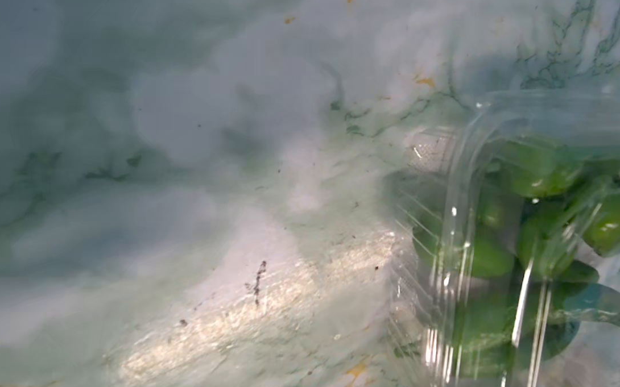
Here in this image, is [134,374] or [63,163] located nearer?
[63,163]

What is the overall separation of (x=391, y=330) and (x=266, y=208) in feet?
0.255

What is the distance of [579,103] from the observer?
165mm

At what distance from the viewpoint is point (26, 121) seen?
0.364ft

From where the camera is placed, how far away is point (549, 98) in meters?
0.158

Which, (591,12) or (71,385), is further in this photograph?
(591,12)

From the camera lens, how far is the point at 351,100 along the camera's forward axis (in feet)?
0.435

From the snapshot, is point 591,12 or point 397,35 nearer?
point 397,35

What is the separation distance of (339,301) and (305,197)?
44mm

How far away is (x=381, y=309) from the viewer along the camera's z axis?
15.9 centimetres

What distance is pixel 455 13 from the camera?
5.32 inches

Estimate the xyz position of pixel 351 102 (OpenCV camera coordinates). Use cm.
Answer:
(1.6, -3.0, 13.3)

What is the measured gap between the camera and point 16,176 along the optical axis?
113 mm

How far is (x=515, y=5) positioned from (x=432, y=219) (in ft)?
0.290

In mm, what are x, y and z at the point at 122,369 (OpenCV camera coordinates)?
(-56, 52, 135)

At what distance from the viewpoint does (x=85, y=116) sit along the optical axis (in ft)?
0.373

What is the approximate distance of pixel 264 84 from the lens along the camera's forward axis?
123 mm

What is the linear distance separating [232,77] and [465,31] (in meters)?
0.087

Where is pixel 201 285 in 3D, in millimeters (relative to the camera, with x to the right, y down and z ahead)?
(-33, 28, 134)

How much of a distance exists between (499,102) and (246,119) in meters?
0.103

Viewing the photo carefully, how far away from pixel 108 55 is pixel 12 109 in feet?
0.080
